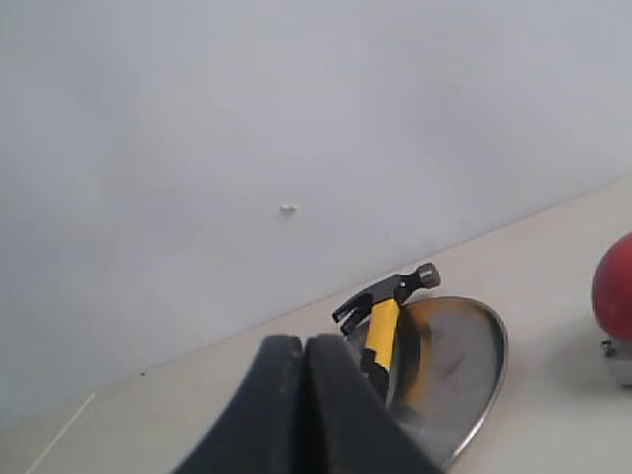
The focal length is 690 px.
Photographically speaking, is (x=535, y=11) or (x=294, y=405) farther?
(x=535, y=11)

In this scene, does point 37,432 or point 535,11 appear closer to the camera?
point 535,11

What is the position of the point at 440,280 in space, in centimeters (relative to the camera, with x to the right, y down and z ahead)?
(12.1, 4.1, 68.1)

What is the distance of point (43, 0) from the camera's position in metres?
0.689

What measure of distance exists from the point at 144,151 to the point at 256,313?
0.796 feet

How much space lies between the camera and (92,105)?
2.435ft

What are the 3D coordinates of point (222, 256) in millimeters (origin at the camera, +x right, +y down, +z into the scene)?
(-110, 22, 818)

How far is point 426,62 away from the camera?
63.7cm

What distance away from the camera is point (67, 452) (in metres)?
0.930

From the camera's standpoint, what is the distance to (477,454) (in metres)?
0.474

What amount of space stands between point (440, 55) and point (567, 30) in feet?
0.355

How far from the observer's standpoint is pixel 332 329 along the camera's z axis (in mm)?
750

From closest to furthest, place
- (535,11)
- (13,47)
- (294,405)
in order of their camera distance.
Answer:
(294,405), (535,11), (13,47)

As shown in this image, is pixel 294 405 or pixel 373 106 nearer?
pixel 294 405

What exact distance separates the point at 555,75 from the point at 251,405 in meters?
0.595

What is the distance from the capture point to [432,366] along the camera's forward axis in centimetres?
58.0

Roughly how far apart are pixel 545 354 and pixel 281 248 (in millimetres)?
353

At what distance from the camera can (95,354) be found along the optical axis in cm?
96.2

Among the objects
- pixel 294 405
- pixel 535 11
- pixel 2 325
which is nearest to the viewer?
pixel 294 405

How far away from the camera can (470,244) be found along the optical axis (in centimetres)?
73.4

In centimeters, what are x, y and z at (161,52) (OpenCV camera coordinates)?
(-15.6, -18.6, 69.1)

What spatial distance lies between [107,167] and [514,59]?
0.451m
